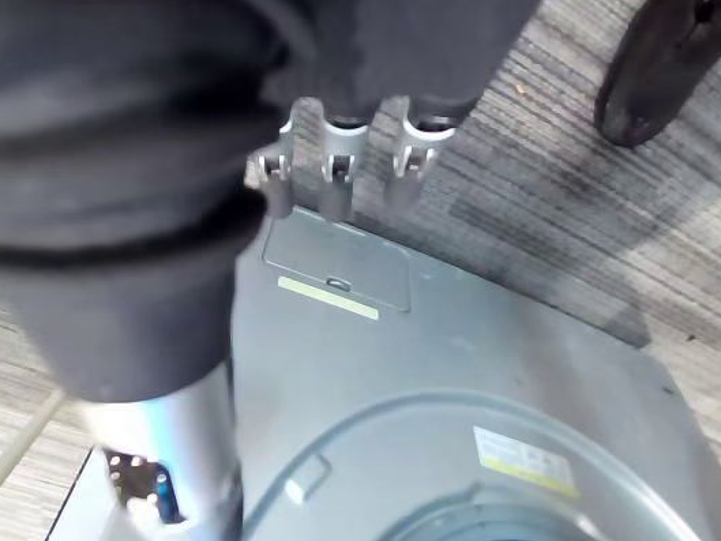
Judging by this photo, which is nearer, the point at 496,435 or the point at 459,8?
the point at 459,8

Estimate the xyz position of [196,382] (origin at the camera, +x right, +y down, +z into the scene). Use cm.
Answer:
(-2.7, 1.8, 6.4)

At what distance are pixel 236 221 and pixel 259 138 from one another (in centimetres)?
1.3

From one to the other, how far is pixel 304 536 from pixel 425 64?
10.77 inches

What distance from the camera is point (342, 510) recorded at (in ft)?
0.900

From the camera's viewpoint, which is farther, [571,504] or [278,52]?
[571,504]

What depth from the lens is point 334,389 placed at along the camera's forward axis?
332 mm

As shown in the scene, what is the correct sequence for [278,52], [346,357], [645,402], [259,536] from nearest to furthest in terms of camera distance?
1. [278,52]
2. [259,536]
3. [346,357]
4. [645,402]

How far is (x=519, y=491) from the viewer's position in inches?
13.91

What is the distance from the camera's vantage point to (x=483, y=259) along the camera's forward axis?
1.638 feet

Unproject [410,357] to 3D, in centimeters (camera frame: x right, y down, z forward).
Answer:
(4.6, 8.2, 38.9)

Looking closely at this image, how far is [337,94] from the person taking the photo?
0.083m

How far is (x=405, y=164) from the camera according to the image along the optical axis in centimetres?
15.3

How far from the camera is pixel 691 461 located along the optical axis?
0.473m

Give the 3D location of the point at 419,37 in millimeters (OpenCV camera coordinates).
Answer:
(10, -41, 75)

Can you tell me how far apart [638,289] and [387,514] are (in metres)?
0.424

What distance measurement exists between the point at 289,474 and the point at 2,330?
647 mm

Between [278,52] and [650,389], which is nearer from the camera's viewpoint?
[278,52]

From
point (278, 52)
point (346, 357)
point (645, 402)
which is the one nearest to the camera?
point (278, 52)

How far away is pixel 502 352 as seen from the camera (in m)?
0.442

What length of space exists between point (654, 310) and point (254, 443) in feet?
1.729

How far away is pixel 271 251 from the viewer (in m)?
0.404
